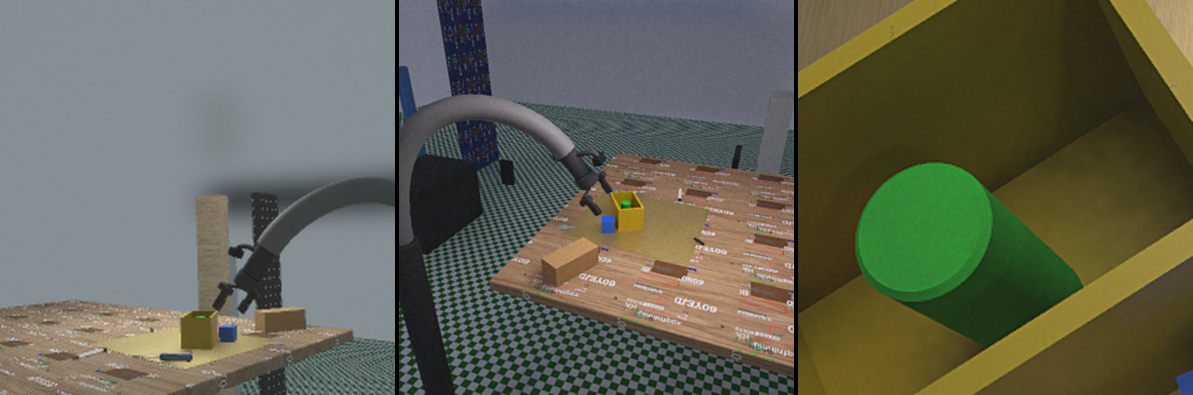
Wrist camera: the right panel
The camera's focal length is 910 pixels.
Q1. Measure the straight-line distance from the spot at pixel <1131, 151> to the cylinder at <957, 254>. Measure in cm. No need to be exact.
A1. 8 cm.

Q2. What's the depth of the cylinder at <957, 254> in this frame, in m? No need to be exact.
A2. 0.17 m.

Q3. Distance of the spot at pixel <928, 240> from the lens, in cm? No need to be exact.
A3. 17 cm.

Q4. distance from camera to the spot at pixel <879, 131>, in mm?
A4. 203 mm.

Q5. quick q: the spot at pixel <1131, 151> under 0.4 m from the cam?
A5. Yes.

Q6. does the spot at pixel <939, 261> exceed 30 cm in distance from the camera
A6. No.

